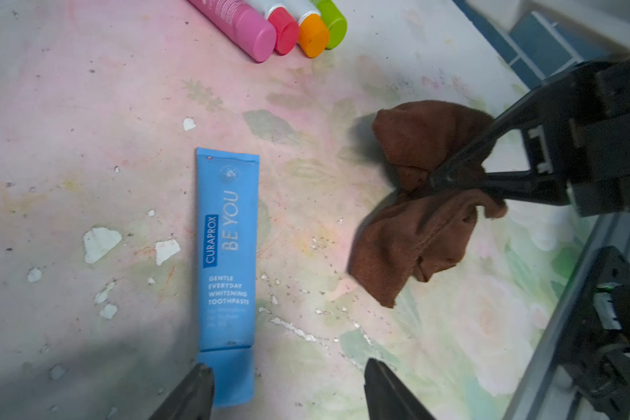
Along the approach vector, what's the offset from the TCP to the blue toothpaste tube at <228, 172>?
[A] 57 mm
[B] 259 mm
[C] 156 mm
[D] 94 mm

D

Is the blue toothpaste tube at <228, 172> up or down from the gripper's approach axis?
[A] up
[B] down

A

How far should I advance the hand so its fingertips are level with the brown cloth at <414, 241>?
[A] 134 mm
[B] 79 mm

B

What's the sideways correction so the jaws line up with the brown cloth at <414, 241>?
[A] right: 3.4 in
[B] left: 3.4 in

A

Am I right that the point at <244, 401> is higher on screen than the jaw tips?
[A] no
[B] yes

A

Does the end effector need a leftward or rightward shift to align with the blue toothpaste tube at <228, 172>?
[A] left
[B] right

A

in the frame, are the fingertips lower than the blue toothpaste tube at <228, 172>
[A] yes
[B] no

A

